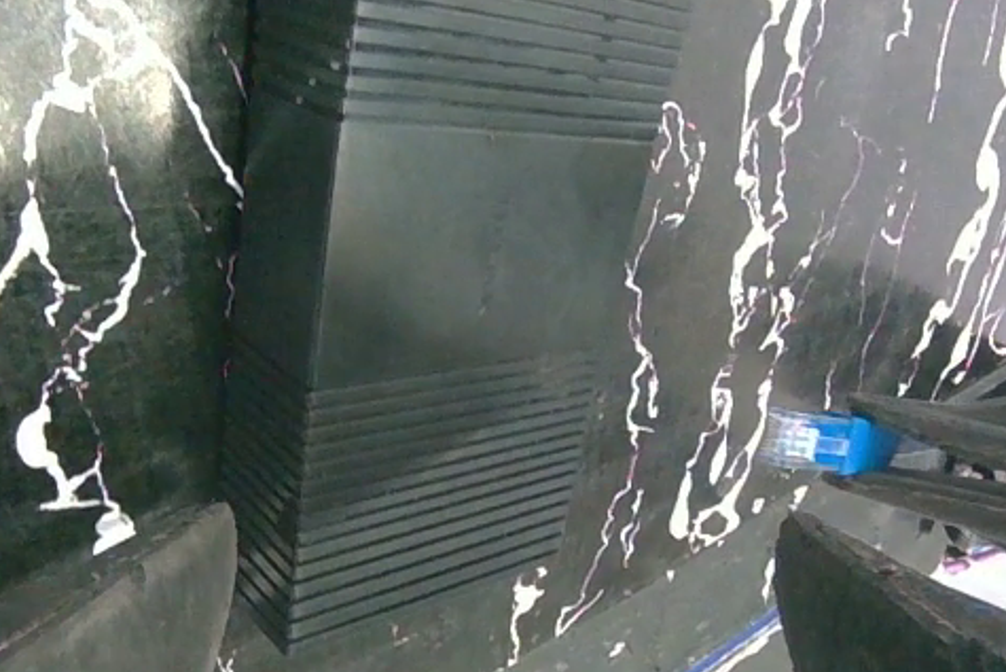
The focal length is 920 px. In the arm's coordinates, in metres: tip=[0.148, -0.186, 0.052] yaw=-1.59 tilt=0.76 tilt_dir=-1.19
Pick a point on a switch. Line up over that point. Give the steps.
Switch: at (439, 327)
Going straight down, the gripper lands at: (429, 473)
Gap right in the image ≈ 0.004 m
Gap up in the image ≈ 0.028 m
Image right, in the arm's axes = (cos(yaw), sin(yaw)) = (cos(-1.59), sin(-1.59)) = (-0.019, -1.000)
Image up, in the arm's axes = (-sin(yaw), cos(yaw)) = (1.000, -0.019)
Move = gap right × image right + gap up × image up = 0.004 × (-0.019, -1.000) + 0.028 × (1.000, -0.019) = (0.028, -0.005) m
New position = tip + move = (0.148, -0.186) + (0.028, -0.005) = (0.176, -0.191) m
Distance to move = √(0.028² + (-0.005)²) = 0.028 m
Already lined up (within 0.02 m)? 0.028 ≥ 0.02, so no
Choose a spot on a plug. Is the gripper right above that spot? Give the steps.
Plug: at (816, 444)
Going straight down, the gripper lands at: (429, 473)
Gap right in the image ≈ 0.081 m
Gap up in the image ≈ -0.016 m (measured in the arm's xy plane; from this camera angle, the point appears above the landing spot)
Image right, in the arm's axes = (cos(yaw), sin(yaw)) = (cos(-1.59), sin(-1.59)) = (-0.019, -1.000)
Image up, in the arm's axes = (-sin(yaw), cos(yaw)) = (1.000, -0.019)
Move = gap right × image right + gap up × image up = 0.081 × (-0.019, -1.000) + (-0.016) × (1.000, -0.019) = (-0.018, -0.081) m
New position = tip + move = (0.148, -0.186) + (-0.018, -0.081) = (0.130, -0.267) m
Distance to move = √((-0.018)² + (-0.081)²) = 0.083 m
Lined up (within 0.02 m)? 0.083 ≥ 0.02, so no
